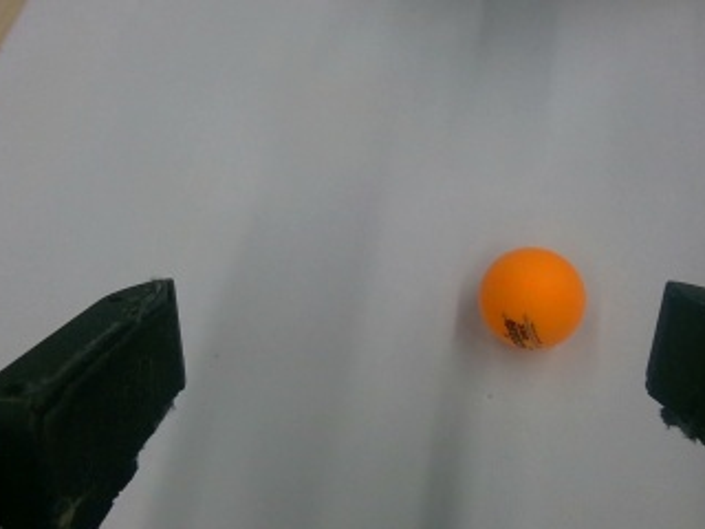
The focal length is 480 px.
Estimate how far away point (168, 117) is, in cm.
29.7
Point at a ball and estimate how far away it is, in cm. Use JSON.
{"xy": [532, 298], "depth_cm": 17.4}
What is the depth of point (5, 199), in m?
0.300
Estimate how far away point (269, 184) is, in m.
0.264
